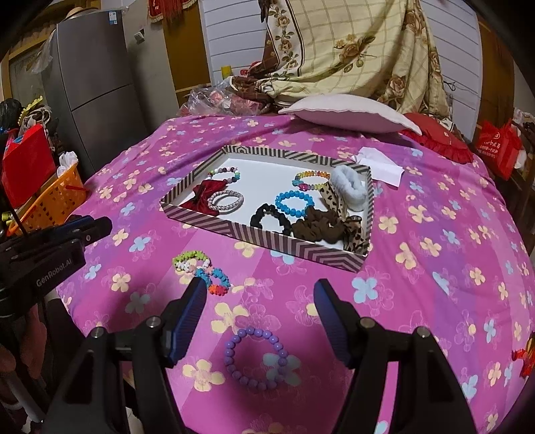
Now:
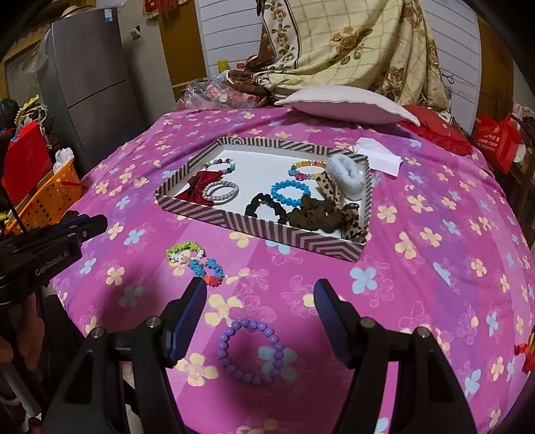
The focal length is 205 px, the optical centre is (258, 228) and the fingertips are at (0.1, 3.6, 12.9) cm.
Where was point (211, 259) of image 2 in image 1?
[217, 268]
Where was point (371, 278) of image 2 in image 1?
[372, 288]
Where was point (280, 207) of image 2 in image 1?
[285, 218]
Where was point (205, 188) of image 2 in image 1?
[210, 197]
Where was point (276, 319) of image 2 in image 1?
[281, 327]
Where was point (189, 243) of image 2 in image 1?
[195, 252]
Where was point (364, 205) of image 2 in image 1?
[367, 216]
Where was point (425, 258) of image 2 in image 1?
[424, 268]
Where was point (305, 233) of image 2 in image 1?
[309, 244]
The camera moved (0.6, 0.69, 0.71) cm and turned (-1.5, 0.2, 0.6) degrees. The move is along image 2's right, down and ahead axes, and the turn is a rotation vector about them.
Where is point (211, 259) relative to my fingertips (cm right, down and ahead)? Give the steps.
In image 1: (217, 268)
Lens distortion: small
With the camera's turn undone = (217, 268) rotated by (1.5, -0.2, -0.6) degrees = (217, 263)
Parallax in x = 217 - 211 = 6 px, too small to triangulate
Estimated depth: about 25.0 cm
Right of the camera = (x - centre x) * depth / focal length = (211 - 258) * 25.0 / 205 = -5.7 cm
Down from the camera = (y - centre y) * depth / focal length = (259 - 228) * 25.0 / 205 = 3.8 cm
Offset = (right, down, depth) - fingertips = (-5.7, 3.8, 25.0) - (0.1, 3.6, 12.9) = (-5.8, 0.2, 12.1) cm
Between the fingers? no
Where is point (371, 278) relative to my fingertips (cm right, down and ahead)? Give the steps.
In image 1: (372, 288)
Lens distortion: too large to triangulate
Estimated depth: about 21.2 cm
Right of the camera: about 13.6 cm
Down from the camera: about 6.0 cm
Offset = (right, down, depth) - fingertips = (13.6, 6.0, 21.2) - (0.1, 3.6, 12.9) = (13.5, 2.4, 8.3) cm
Between the fingers? no
